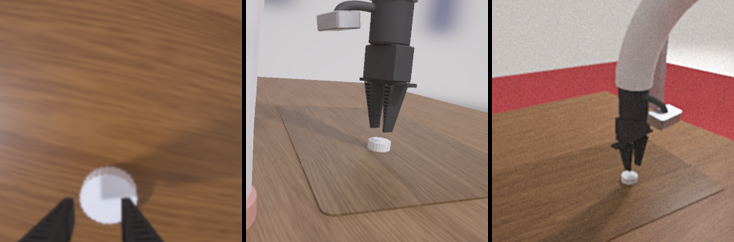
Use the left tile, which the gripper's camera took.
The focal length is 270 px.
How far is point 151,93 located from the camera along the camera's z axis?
0.185 metres

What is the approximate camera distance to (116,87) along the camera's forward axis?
0.604 feet

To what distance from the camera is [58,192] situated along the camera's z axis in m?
0.201

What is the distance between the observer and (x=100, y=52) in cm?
18.0

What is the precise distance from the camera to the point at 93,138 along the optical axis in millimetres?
192

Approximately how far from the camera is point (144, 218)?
0.133m
